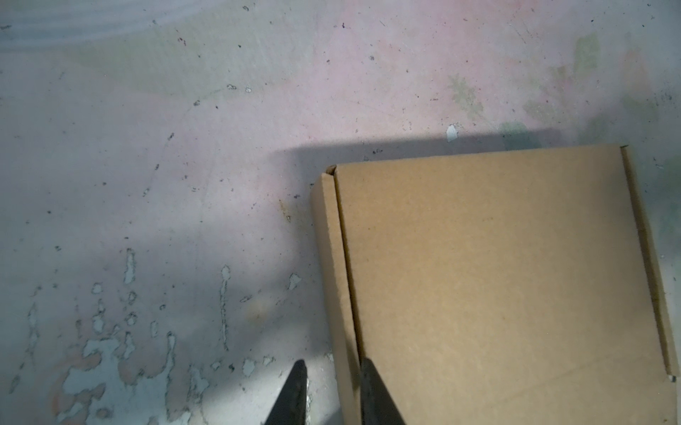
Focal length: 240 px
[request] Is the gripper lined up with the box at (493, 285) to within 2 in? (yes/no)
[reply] No.
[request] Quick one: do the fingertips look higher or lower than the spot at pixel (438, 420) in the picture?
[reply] Higher.
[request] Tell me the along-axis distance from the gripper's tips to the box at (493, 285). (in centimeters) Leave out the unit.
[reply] 3.6
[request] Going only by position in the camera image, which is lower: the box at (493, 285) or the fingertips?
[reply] The fingertips.
